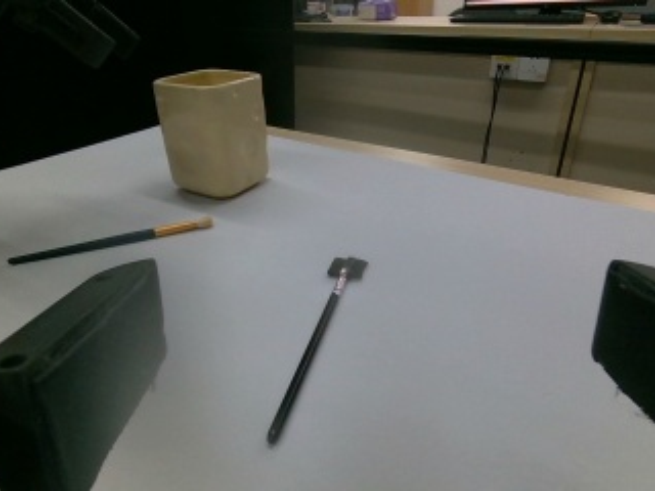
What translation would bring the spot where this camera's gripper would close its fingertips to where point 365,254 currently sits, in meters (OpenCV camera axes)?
(0.018, 0.001, 0.235)

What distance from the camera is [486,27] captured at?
4.025 ft

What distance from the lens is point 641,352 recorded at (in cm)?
7.2

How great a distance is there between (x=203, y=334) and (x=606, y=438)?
21.9cm

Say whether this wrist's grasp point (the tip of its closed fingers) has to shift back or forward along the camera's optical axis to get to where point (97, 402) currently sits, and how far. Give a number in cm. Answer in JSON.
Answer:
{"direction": "back", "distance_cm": 4.5}

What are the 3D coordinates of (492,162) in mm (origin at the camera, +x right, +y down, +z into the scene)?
(577, -290, 1542)

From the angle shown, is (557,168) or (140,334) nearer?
(140,334)

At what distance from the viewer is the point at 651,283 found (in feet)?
0.233

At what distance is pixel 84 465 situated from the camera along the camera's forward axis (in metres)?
0.064

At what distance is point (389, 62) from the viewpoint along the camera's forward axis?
5.174ft

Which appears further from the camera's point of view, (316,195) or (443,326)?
(316,195)

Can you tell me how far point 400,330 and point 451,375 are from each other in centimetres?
4.3

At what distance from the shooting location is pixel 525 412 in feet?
0.700

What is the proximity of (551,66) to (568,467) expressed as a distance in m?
1.417

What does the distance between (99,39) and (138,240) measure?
0.511 feet

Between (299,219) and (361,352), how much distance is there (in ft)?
0.576

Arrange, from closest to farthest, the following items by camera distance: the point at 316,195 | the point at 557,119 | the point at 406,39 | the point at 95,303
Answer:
the point at 95,303
the point at 316,195
the point at 406,39
the point at 557,119

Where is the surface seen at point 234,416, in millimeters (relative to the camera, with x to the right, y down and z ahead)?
(-46, 84, 220)

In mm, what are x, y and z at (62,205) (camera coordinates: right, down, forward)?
(-265, -40, 448)

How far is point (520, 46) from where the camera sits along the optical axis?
1019 millimetres

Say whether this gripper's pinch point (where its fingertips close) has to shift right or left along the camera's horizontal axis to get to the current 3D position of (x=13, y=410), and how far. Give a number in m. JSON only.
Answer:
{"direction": "left", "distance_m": 0.050}

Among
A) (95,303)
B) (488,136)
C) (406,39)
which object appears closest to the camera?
(95,303)

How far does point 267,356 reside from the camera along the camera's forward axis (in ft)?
0.833

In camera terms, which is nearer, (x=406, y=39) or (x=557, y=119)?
(x=406, y=39)

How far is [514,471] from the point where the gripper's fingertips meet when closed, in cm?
13.6

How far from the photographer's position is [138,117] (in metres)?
1.066

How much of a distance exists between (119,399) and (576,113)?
61.69 inches
